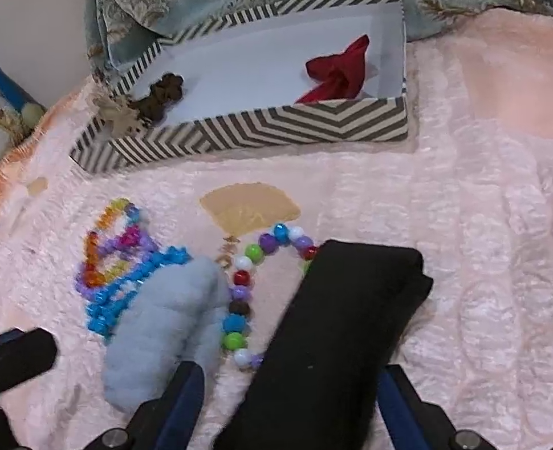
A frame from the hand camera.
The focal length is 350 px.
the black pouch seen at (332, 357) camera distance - 4.6 inches
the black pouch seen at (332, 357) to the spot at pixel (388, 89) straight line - 8.4 inches
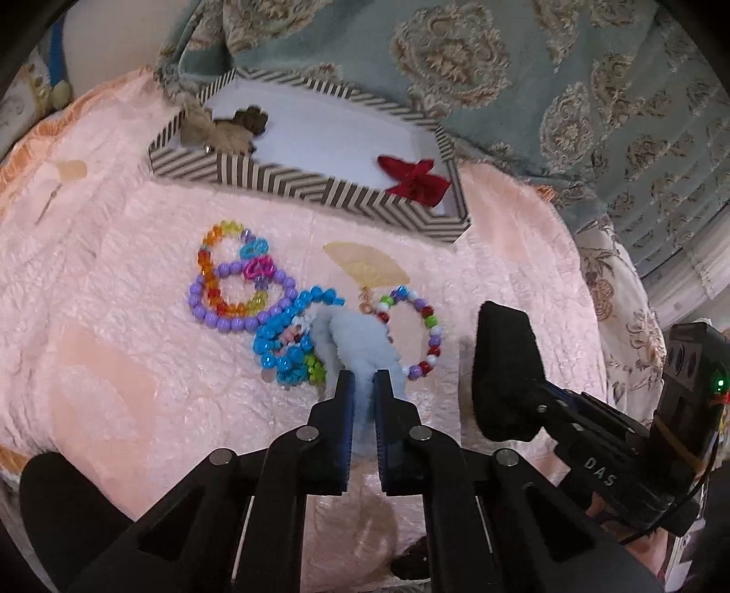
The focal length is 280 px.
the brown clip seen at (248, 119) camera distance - 9.3 inches
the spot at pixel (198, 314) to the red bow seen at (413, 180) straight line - 9.8 inches
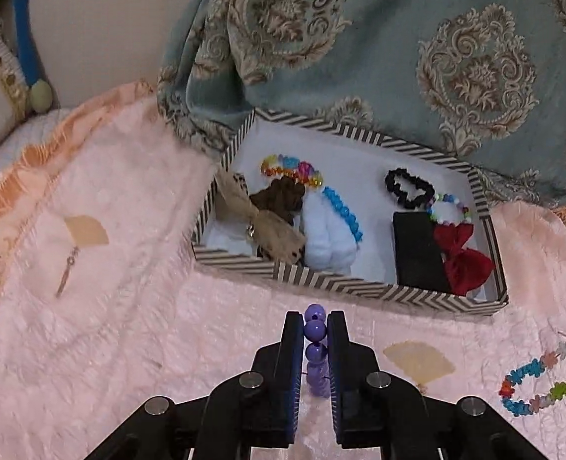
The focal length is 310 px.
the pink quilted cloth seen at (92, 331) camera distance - 8.9 inches
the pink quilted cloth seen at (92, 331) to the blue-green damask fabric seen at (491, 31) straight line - 24.4 inches
